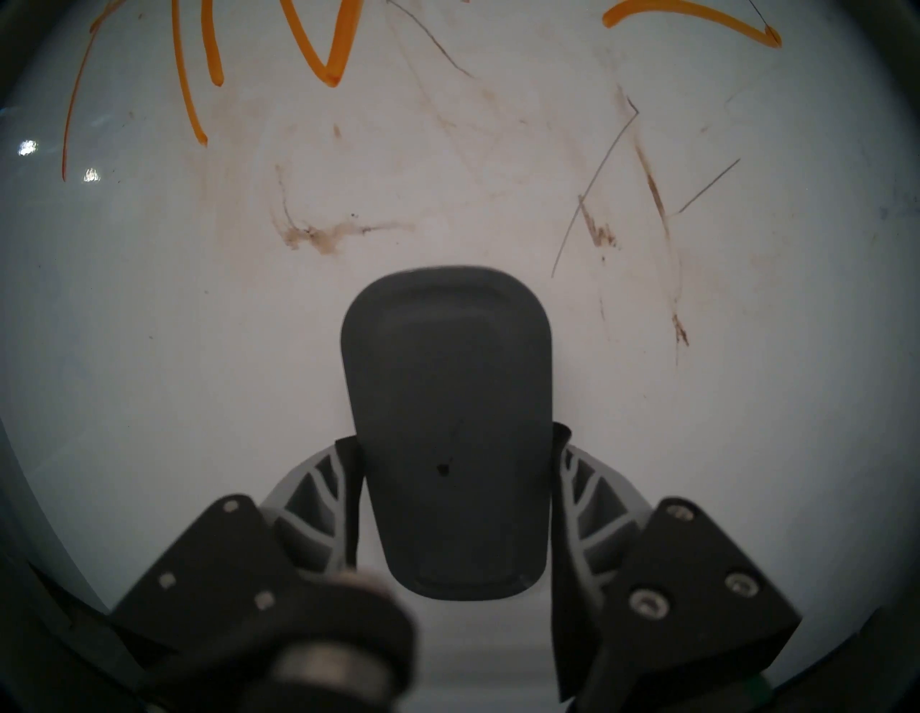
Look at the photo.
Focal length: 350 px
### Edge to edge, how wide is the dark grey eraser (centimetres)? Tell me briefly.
Best guess: 5.8 centimeters.

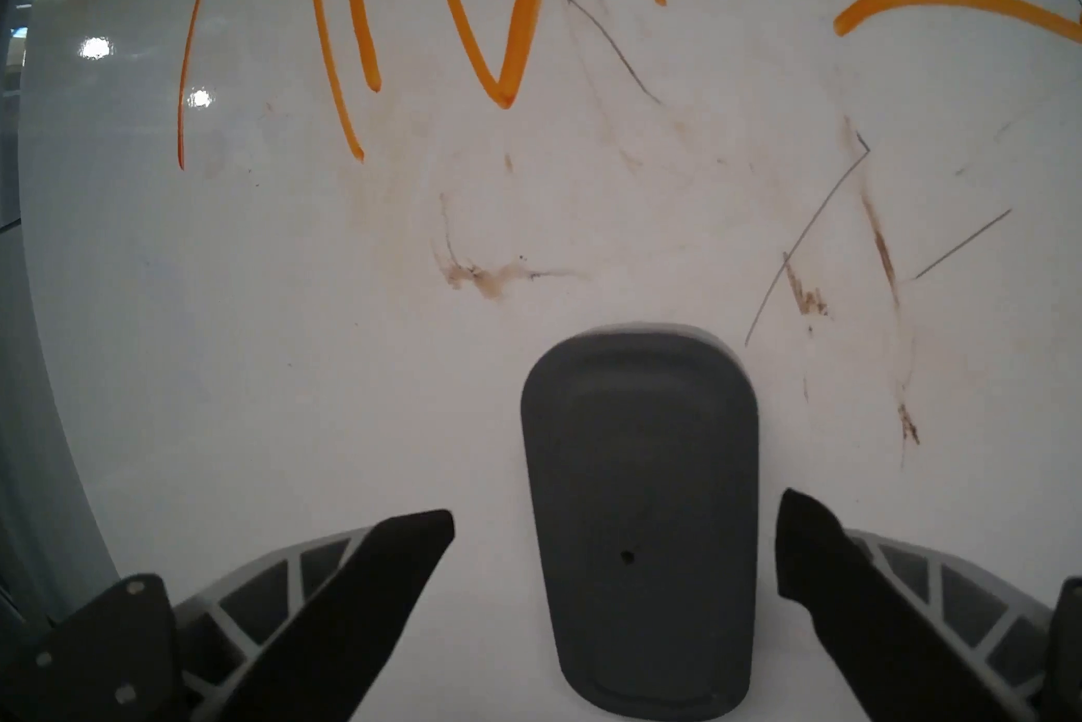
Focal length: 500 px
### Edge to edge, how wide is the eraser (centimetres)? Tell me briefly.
Best guess: 5.9 centimeters.

